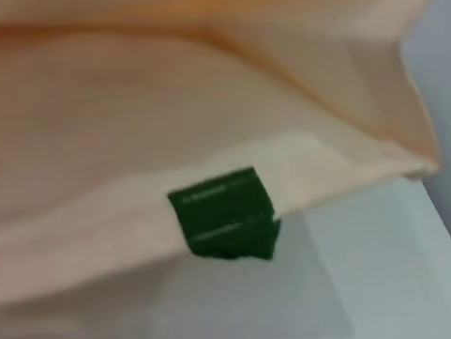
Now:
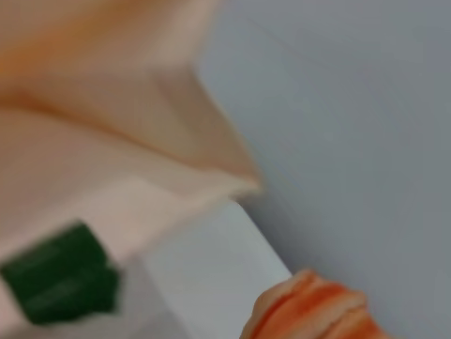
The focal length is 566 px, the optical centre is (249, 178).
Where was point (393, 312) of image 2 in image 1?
out of view
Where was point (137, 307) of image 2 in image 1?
[305, 261]
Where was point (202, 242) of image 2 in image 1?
[373, 206]
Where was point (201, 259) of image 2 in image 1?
[371, 224]
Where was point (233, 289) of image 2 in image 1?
[399, 260]
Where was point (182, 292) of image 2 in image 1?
[349, 254]
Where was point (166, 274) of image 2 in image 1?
[335, 233]
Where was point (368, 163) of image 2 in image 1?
out of view
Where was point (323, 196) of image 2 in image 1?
out of view
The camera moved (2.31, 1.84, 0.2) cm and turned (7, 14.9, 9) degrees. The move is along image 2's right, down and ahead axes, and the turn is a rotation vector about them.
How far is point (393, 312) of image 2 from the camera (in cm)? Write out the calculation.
In image 1: out of view, so can't triangulate
Depth ≈ 41.1 cm
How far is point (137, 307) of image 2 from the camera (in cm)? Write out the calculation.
In image 1: (305, 261)
Lens distortion: small
With the camera's turn undone = (305, 261) rotated by (-7, -14.9, -9) degrees = (175, 336)
Parallax in x = 175 - 137 = 38 px
Pixels from centre = 175 - 249 = -74 px
Depth = (focal length × move right - pixels from centre × move ahead) / parallax = (566 × 2.31 - (-74) × 0.2) / 38 = (1307.46 - (-14.8)) / 38 = 1322.26 / 38 = 34.8 cm
